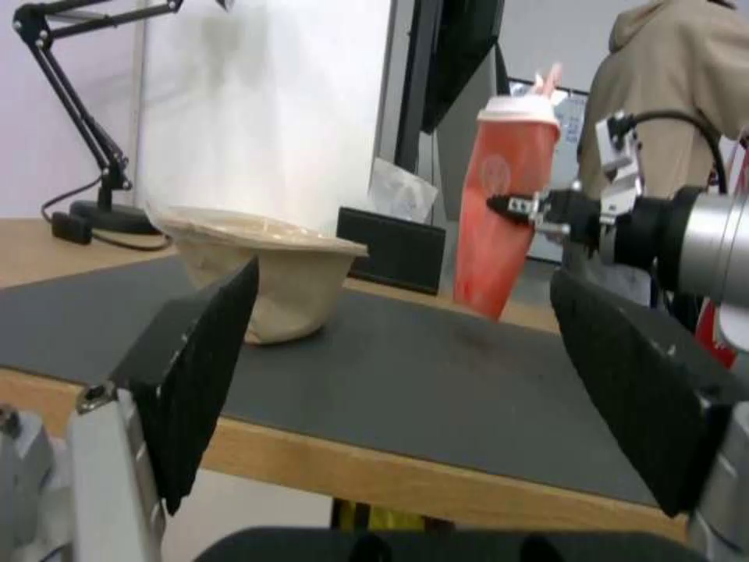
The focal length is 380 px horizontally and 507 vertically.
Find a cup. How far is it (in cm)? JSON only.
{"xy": [519, 127], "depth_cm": 37.9}
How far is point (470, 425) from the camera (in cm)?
25.4
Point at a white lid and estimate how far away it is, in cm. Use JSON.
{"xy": [503, 108], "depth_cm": 38.6}
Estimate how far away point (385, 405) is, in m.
0.26
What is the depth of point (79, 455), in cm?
6.3
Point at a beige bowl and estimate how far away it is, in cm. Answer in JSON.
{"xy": [305, 264], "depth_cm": 28.3}
